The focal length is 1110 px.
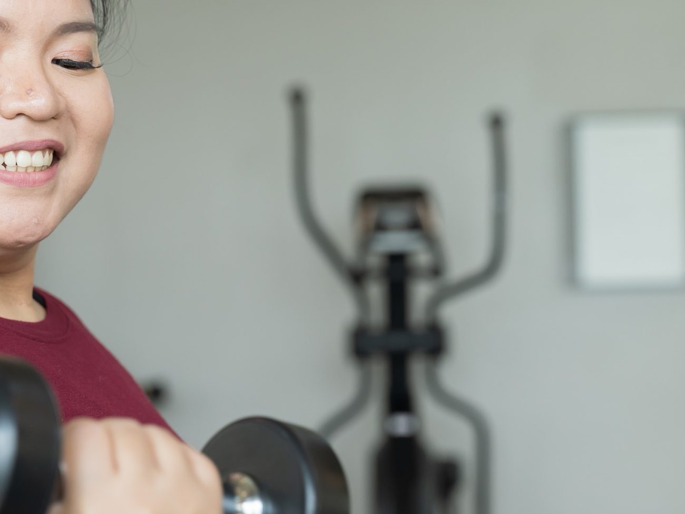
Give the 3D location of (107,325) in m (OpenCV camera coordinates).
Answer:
(-0.82, 0.24, 3.79)

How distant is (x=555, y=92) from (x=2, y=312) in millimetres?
3341

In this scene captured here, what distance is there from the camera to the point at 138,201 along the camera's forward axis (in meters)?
3.79

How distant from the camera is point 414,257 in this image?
388 centimetres

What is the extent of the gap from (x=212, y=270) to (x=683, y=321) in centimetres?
160

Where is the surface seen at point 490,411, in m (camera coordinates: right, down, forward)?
(0.50, 0.53, 3.82)

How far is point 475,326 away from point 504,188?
64 centimetres

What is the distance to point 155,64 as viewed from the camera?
3.81 metres

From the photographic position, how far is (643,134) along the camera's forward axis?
3.86 metres

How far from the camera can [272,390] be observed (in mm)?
3795

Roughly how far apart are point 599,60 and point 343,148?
914mm

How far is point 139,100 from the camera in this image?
149 inches

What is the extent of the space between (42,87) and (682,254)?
3472mm

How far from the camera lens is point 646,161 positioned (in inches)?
152

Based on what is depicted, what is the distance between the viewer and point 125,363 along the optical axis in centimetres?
376

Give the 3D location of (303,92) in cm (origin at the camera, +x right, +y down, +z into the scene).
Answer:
(-13, -55, 371)

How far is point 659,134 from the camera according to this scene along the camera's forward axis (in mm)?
3866

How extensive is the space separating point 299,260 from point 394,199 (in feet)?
2.13
